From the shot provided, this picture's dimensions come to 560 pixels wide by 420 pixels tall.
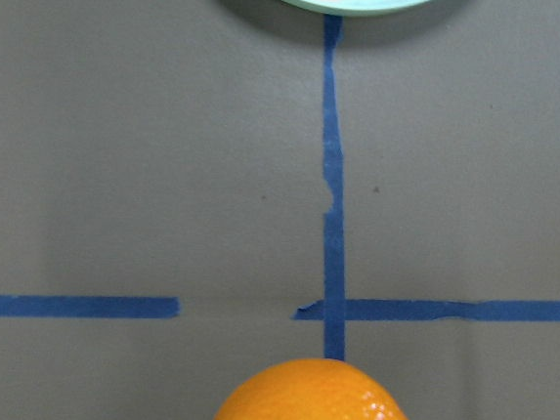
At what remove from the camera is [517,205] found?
0.225m

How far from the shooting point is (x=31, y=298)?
0.207 m

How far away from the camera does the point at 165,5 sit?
225 mm

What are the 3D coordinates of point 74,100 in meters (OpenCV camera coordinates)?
(-0.100, -0.053, 0.218)

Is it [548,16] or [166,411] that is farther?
[548,16]

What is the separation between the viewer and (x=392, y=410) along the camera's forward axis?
0.513 ft

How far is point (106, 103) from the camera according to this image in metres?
0.218

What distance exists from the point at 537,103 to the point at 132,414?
24.8 centimetres

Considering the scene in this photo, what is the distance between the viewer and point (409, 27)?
0.231m

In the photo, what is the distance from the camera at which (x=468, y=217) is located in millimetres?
223

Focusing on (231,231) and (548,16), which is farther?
(548,16)

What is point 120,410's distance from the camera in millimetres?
204

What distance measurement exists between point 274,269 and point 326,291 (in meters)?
0.027

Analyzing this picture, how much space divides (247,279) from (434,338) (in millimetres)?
92

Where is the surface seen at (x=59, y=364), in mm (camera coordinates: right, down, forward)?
(-100, 70, 204)

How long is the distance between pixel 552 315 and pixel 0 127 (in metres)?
0.280

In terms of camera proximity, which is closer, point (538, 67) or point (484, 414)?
point (484, 414)

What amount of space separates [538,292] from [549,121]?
0.086 meters

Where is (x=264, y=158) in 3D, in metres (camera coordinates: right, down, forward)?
(-0.008, -0.025, 0.220)

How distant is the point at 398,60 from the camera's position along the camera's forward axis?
22.9 centimetres

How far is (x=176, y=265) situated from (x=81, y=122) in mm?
83
